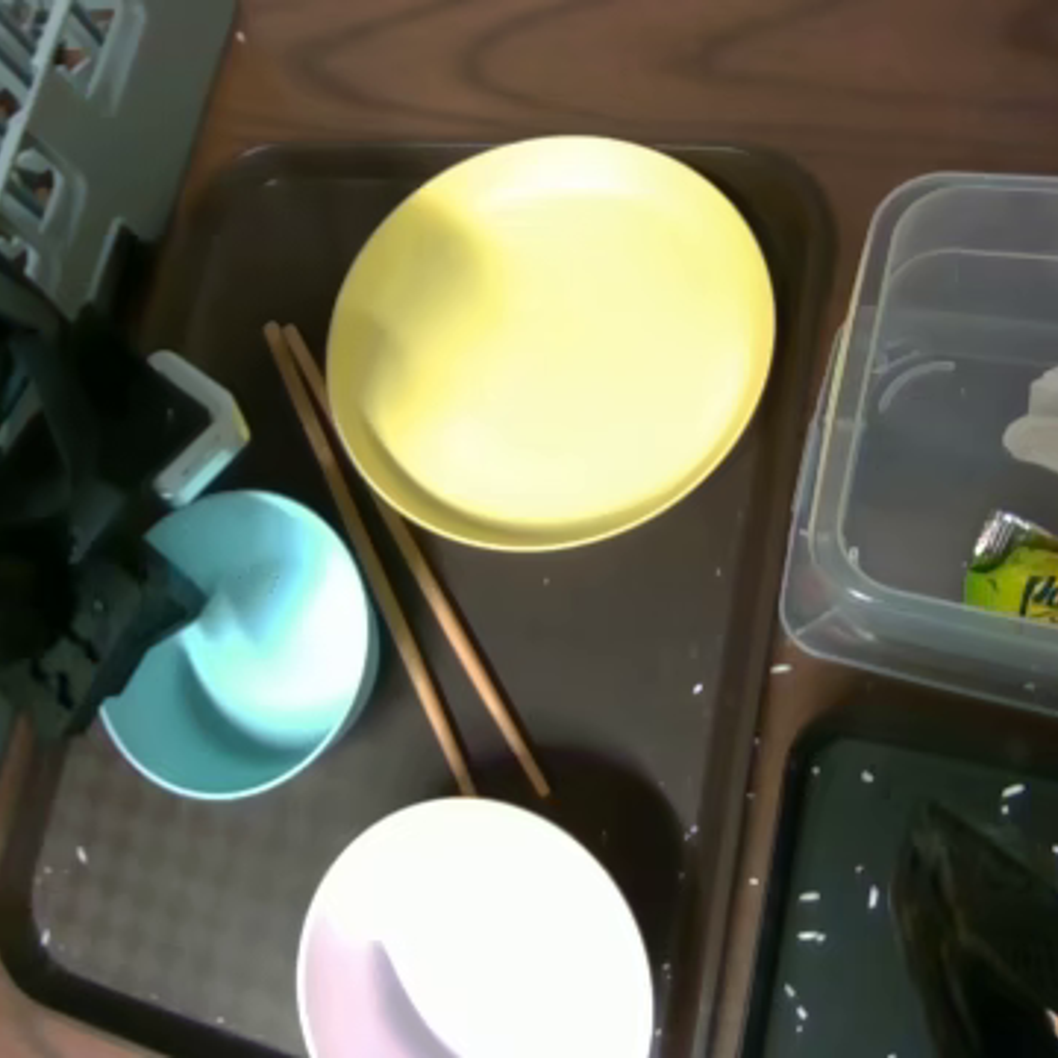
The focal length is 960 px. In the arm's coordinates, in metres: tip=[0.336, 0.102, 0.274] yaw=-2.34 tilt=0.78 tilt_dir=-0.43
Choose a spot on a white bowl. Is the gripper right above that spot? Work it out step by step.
White bowl: at (474, 956)
Where the gripper would land: (652, 832)
Error right in the picture ~ -0.064 m
Error up in the picture ~ -0.043 m
Picture right, in the arm's axes = (cos(yaw), sin(yaw)) = (cos(-2.34), sin(-2.34)) = (-0.696, -0.718)
Picture up, in the arm's axes = (-sin(yaw), cos(yaw)) = (0.718, -0.696)
Move = error right * picture right + error up * picture up = -0.064 * (-0.696, -0.718) + (-0.043) * (0.718, -0.696) = (0.014, 0.076) m
Target = tip + move = (0.336, 0.102) + (0.014, 0.076) = (0.350, 0.178) m
Length of the move = sqrt(0.014**2 + 0.076**2) = 0.077 m
Lined up (within 0.02 m)? 0.077 >= 0.02, so no
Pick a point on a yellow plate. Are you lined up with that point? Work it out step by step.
Yellow plate: at (553, 310)
Where the gripper would land: (652, 832)
Error right in the picture ~ -0.028 m
Error up in the picture ~ 0.215 m
Picture right, in the arm's axes = (cos(yaw), sin(yaw)) = (cos(-2.34), sin(-2.34)) = (-0.696, -0.718)
Picture up, in the arm's axes = (-sin(yaw), cos(yaw)) = (0.718, -0.696)
Move = error right * picture right + error up * picture up = -0.028 * (-0.696, -0.718) + 0.215 * (0.718, -0.696) = (0.174, -0.130) m
Target = tip + move = (0.336, 0.102) + (0.174, -0.130) = (0.510, -0.028) m
Length of the move = sqrt(0.174**2 + (-0.130)**2) = 0.217 m
Lined up (within 0.02 m)? 0.217 >= 0.02, so no
